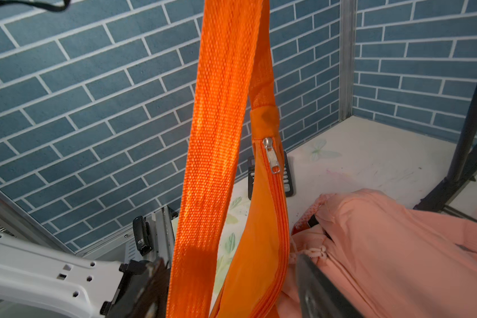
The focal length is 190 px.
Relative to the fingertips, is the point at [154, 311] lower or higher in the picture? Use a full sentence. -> The point at [154, 311] is lower in the picture.
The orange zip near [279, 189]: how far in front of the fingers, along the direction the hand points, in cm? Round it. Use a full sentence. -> The orange zip near [279, 189] lies ahead of the gripper tips, along the gripper axis, by 8 centimeters.
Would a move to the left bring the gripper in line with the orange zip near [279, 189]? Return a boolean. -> False
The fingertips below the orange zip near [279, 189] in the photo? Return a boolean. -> True.
